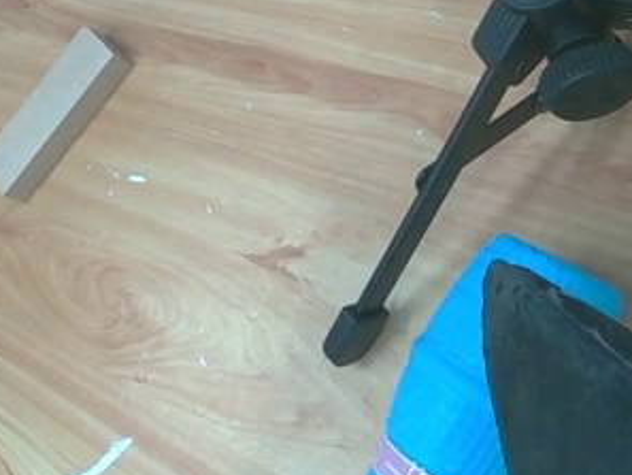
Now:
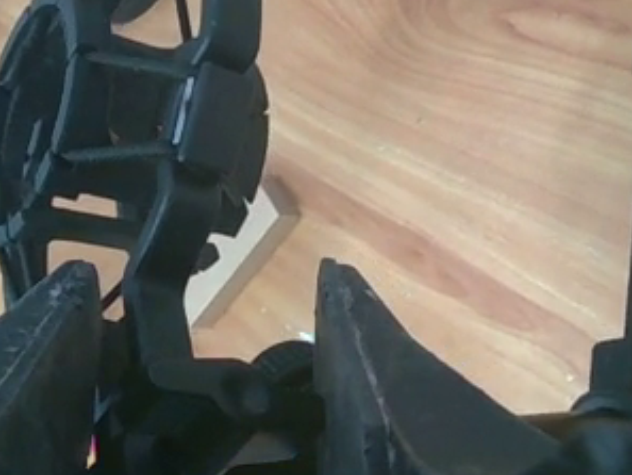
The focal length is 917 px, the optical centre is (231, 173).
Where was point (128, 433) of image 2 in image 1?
moved
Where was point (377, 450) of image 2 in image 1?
on the gripper
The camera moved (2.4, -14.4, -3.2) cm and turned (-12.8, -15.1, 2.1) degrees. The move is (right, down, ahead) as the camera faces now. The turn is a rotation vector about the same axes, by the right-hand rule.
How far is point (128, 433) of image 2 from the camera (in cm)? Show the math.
In image 1: it moved, so can't triangulate
Depth ≈ 13.0 cm
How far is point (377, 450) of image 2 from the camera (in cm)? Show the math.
In image 1: it moves with the camera, so can't triangulate
Depth ≈ 7.5 cm
